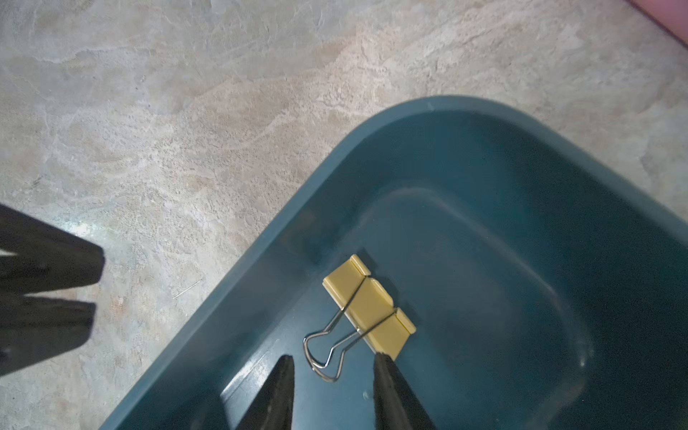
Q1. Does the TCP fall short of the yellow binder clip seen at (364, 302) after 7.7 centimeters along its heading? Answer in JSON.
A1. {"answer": false}

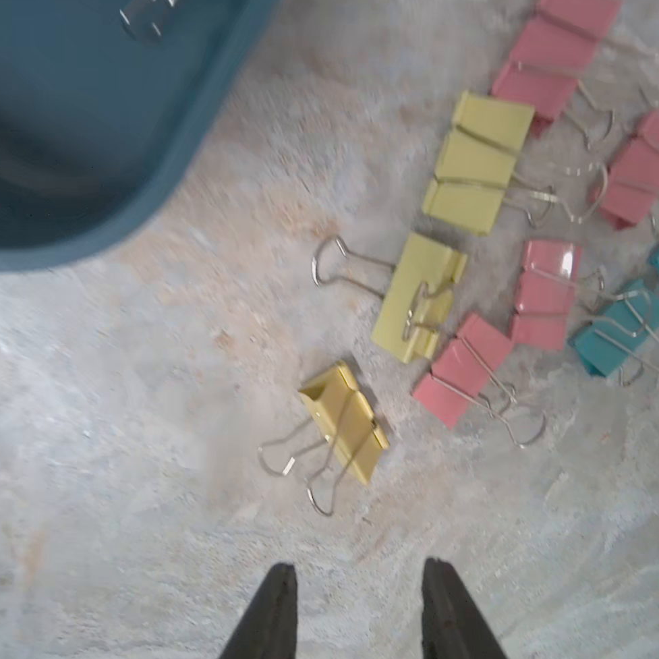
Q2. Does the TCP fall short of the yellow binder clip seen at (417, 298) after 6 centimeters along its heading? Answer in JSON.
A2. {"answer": true}

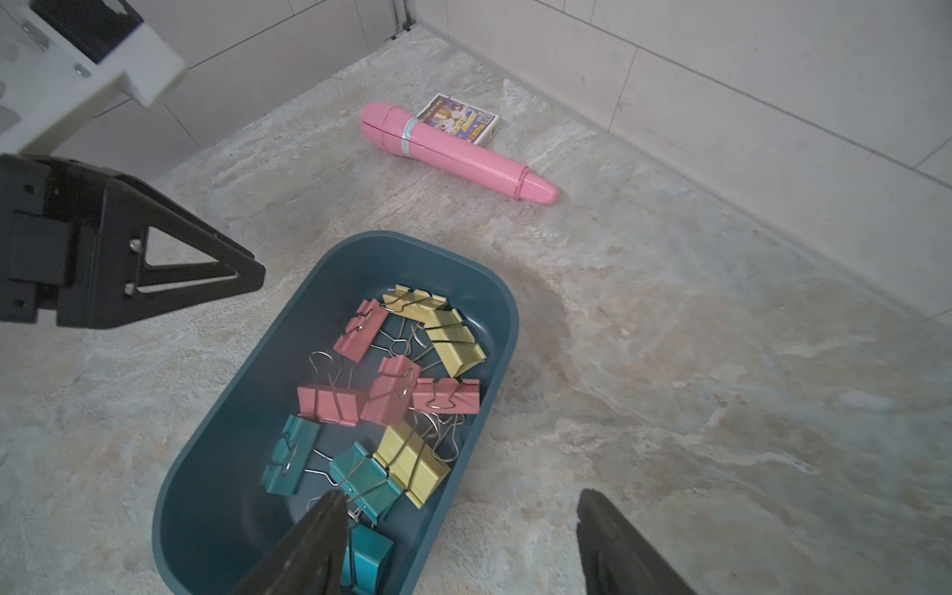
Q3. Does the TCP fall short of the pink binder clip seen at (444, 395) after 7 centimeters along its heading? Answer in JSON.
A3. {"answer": true}

